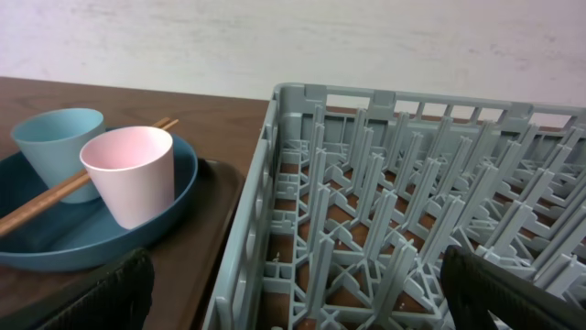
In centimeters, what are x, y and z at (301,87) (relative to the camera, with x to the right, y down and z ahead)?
(1.5, -10.2, 39.8)

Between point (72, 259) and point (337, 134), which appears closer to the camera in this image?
point (72, 259)

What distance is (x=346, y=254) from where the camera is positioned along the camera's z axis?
269mm

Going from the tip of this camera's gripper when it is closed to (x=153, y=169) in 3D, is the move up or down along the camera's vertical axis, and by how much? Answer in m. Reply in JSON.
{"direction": "up", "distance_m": 0.030}

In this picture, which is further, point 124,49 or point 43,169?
point 124,49

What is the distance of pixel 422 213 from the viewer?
33.6cm

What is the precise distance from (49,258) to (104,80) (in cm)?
50.8

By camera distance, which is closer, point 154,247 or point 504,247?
point 504,247

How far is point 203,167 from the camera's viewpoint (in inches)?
15.13

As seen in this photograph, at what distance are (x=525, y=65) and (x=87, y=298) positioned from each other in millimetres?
687

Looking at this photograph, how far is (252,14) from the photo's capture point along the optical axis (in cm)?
52.0

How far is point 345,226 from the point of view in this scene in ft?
0.997

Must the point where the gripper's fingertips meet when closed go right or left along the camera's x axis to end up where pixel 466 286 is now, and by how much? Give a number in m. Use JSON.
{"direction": "right", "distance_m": 0.050}

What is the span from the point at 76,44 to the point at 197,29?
24.9 cm

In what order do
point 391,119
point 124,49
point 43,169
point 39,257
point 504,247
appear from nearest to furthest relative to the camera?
1. point 39,257
2. point 504,247
3. point 43,169
4. point 391,119
5. point 124,49

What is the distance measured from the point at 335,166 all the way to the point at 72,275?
0.292 m

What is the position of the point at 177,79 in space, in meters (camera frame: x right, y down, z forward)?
(-0.228, -0.170, 0.597)

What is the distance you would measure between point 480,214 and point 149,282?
349 millimetres

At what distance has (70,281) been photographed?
0.811 ft

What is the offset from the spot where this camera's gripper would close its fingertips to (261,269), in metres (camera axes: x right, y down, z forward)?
(-0.023, 0.051, 0.148)

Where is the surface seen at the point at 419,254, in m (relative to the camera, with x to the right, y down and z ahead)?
(0.119, 0.084, 0.272)

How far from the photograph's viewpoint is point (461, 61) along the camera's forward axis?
0.533m

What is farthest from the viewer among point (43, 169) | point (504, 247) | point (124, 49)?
point (124, 49)

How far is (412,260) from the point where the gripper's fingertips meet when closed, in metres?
0.127

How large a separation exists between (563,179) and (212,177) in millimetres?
460

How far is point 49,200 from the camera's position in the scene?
0.814 ft

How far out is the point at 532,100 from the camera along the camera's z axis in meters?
0.561
